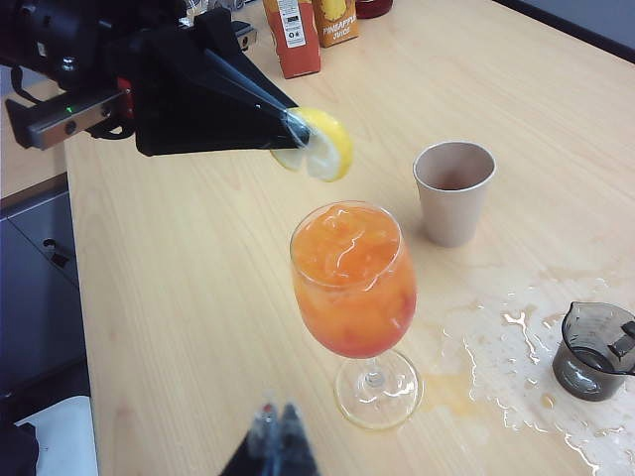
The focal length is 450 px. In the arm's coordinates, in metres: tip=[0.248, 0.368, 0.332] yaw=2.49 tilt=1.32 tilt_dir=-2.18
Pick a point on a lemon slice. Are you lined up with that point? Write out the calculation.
Lemon slice: at (327, 154)
Spot straight below the gripper: below the picture
Error right in the picture ≈ 0.001 m
Error up in the picture ≈ 0.148 m
Picture right, in the arm's axes = (cos(yaw), sin(yaw)) = (cos(2.49), sin(2.49)) = (-0.795, 0.606)
Picture up, in the arm's axes = (-sin(yaw), cos(yaw)) = (-0.606, -0.795)
Move = error right × picture right + error up × picture up = 0.001 × (-0.795, 0.606) + 0.148 × (-0.606, -0.795) = (-0.090, -0.117) m
Goal = tip + move = (0.248, 0.368) + (-0.090, -0.117) = (0.158, 0.251) m
Distance to move = √((-0.090)² + (-0.117)²) = 0.148 m
Lined up (within 0.02 m)? 0.148 ≥ 0.02, so no
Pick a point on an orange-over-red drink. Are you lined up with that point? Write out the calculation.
Orange-over-red drink: at (353, 275)
Spot straight below the gripper: below the picture
Error right in the picture ≈ 0.008 m
Error up in the picture ≈ 0.114 m
Picture right, in the arm's axes = (cos(yaw), sin(yaw)) = (cos(2.49), sin(2.49)) = (-0.795, 0.606)
Picture up, in the arm's axes = (-sin(yaw), cos(yaw)) = (-0.606, -0.795)
Move = error right × picture right + error up × picture up = 0.008 × (-0.795, 0.606) + 0.114 × (-0.606, -0.795) = (-0.075, -0.086) m
Goal = tip + move = (0.248, 0.368) + (-0.075, -0.086) = (0.173, 0.282) m
Distance to move = √((-0.075)² + (-0.086)²) = 0.114 m
Lined up (within 0.02 m)? 0.114 ≥ 0.02, so no
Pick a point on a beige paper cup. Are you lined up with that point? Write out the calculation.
Beige paper cup: at (452, 173)
Spot straight below the gripper: below the picture
Error right in the picture ≈ 0.107 m
Error up in the picture ≈ 0.342 m
Picture right, in the arm's axes = (cos(yaw), sin(yaw)) = (cos(2.49), sin(2.49)) = (-0.795, 0.606)
Picture up, in the arm's axes = (-sin(yaw), cos(yaw)) = (-0.606, -0.795)
Move = error right × picture right + error up × picture up = 0.107 × (-0.795, 0.606) + 0.342 × (-0.606, -0.795) = (-0.292, -0.207) m
Goal = tip + move = (0.248, 0.368) + (-0.292, -0.207) = (-0.044, 0.161) m
Distance to move = √((-0.292)² + (-0.207)²) = 0.358 m
Lined up (within 0.02 m)? 0.358 ≥ 0.02, so no
